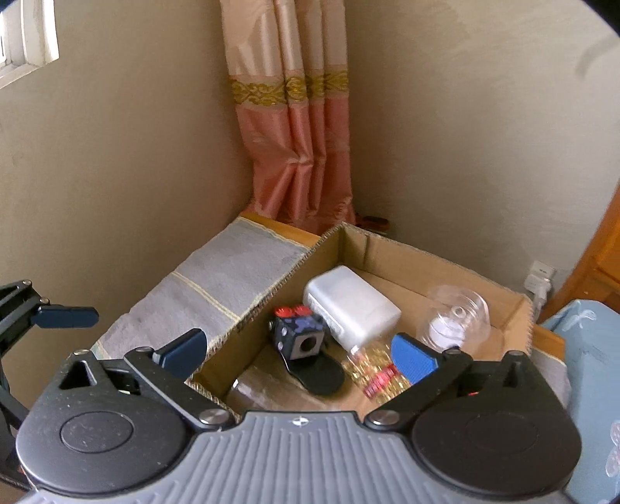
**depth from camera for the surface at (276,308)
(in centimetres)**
Approx. 28.3 centimetres

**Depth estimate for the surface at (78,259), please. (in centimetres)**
Approx. 42.7 centimetres

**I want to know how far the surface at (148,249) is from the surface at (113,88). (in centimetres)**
Approx. 34.6 centimetres

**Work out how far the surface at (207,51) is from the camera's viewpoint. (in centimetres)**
Approx. 44.7 centimetres

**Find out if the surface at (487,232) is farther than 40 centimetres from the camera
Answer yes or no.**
Yes

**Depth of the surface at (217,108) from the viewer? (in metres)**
Approx. 0.545 metres

